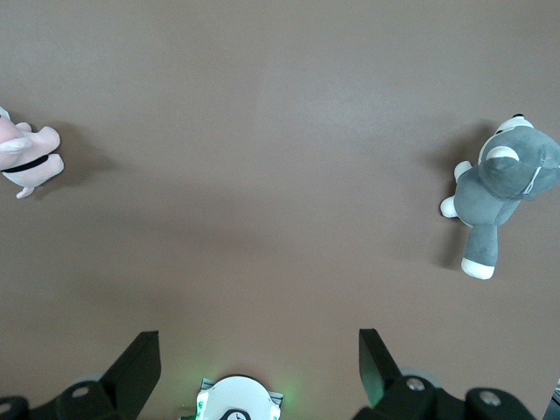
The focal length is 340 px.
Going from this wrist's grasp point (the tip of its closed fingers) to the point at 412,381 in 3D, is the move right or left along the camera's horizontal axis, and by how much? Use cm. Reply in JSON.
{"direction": "right", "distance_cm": 5.1}

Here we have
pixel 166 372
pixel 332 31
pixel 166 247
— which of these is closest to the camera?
pixel 332 31

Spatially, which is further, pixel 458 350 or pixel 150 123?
pixel 458 350

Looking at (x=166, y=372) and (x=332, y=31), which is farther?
(x=166, y=372)

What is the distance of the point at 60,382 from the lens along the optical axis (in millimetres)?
759

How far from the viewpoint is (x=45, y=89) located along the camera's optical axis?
634 mm

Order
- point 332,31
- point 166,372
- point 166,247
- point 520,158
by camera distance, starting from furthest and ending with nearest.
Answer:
point 166,372
point 166,247
point 332,31
point 520,158

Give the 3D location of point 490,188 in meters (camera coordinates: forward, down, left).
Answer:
(0.551, -0.037, -0.342)

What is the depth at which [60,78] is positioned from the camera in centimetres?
62.9

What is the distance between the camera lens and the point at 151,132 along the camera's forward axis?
2.121ft

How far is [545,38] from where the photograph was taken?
0.600 meters

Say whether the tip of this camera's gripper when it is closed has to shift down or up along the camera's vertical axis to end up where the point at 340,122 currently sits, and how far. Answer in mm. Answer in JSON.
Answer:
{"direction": "up", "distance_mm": 226}

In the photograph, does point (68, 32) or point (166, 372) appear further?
point (166, 372)

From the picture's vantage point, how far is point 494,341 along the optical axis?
71.7 cm

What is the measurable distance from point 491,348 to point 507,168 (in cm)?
43.6

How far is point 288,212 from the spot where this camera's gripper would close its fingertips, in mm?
512

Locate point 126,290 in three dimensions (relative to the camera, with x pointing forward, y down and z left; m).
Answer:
(0.712, 0.168, 0.329)

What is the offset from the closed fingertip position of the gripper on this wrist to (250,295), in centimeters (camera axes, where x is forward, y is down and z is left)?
(54.5, 11.6, 5.5)

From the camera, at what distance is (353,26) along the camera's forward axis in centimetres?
60.2

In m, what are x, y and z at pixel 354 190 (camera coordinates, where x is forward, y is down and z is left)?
(0.662, -0.041, -0.142)

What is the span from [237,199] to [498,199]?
461mm

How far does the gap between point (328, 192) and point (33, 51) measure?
610 millimetres

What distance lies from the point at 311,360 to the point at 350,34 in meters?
0.661

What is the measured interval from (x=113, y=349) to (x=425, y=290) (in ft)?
2.251

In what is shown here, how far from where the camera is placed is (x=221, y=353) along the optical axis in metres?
0.738

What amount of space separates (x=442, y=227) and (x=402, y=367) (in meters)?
0.321

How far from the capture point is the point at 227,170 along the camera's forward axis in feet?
2.159
